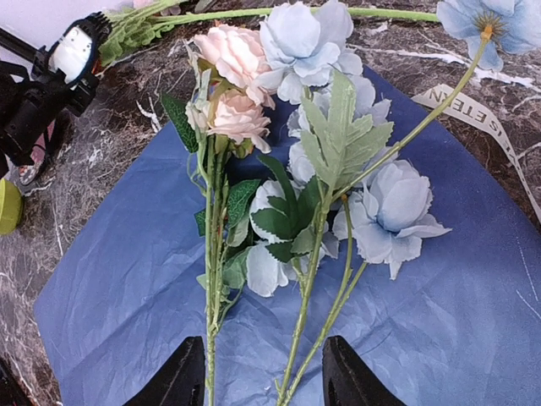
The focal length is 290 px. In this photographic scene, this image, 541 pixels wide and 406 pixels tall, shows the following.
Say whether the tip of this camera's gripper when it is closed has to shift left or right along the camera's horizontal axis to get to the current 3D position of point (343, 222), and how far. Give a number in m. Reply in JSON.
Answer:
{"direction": "right", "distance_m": 0.051}

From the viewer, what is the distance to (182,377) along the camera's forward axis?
2.74 inches

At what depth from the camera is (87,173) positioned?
0.335 m

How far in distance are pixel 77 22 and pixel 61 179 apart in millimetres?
237

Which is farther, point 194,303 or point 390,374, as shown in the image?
point 194,303

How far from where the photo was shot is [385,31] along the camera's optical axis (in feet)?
0.697

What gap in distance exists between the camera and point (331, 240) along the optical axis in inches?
7.50

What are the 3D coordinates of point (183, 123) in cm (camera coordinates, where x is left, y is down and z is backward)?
(5.6, -5.7, -19.4)

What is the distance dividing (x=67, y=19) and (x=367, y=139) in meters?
0.617

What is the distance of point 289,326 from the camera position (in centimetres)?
19.6

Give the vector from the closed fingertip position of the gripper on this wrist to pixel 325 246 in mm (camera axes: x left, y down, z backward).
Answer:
(-40, -24, -91)

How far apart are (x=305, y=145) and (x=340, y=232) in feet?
0.203

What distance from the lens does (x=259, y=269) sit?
0.180 metres

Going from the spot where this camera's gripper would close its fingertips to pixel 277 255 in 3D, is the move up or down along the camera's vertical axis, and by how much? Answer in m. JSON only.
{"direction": "up", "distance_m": 0.023}

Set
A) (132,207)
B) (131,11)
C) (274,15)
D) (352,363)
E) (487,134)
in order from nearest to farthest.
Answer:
(352,363)
(274,15)
(487,134)
(132,207)
(131,11)

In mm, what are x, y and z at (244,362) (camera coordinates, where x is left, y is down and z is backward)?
(14, 123, -202)

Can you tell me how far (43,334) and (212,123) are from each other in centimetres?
41.9

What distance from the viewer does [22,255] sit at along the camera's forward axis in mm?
391

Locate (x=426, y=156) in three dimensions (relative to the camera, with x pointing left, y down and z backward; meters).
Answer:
(-0.116, -0.034, -0.181)

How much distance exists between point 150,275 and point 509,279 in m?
0.296

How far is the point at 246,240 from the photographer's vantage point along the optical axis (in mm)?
197

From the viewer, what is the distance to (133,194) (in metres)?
0.286

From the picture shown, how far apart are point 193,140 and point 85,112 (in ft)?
0.991

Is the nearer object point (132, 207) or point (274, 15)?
point (274, 15)

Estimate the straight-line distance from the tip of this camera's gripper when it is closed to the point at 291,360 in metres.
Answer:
0.097

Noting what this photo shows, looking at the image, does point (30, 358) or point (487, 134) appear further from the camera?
point (30, 358)

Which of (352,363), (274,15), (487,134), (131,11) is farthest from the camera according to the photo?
(131,11)
